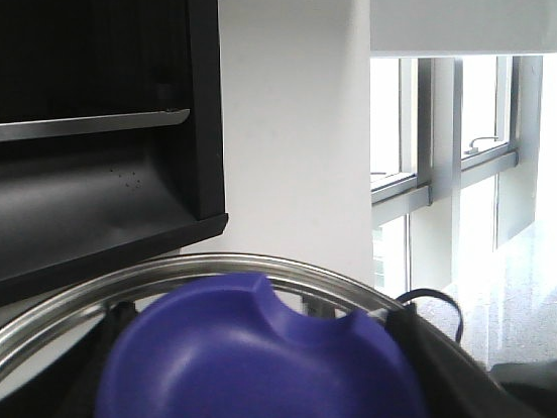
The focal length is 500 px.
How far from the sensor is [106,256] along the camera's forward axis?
0.398m

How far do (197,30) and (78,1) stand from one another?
0.095 meters

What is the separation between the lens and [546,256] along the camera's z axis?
1217mm

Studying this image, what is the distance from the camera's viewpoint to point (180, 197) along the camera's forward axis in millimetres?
464

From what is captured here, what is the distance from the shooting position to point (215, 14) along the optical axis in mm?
428

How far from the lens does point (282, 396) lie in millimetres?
91

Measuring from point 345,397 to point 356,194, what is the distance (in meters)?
0.698

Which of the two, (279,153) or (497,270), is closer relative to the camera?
(279,153)

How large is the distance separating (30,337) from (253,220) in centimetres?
46.8

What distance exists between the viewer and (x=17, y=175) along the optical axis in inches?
14.59

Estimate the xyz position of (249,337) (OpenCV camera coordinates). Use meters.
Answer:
(-0.006, 0.025, 0.097)

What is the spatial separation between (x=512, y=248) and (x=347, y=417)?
132.9 cm

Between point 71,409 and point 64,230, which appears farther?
point 64,230

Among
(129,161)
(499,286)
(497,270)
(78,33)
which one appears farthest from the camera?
(497,270)

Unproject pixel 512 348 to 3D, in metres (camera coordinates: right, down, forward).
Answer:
(0.382, 0.228, 0.837)

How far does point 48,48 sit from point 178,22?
0.344 ft

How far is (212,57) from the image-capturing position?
43.5cm

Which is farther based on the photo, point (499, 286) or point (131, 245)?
point (499, 286)

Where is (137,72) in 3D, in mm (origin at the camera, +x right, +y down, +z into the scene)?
(-122, -118, 426)

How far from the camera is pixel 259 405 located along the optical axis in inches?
3.55

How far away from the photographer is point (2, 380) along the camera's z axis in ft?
0.493

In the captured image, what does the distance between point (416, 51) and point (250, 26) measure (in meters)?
0.683

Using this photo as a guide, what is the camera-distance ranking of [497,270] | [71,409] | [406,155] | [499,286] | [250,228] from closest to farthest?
[71,409] < [250,228] < [499,286] < [497,270] < [406,155]
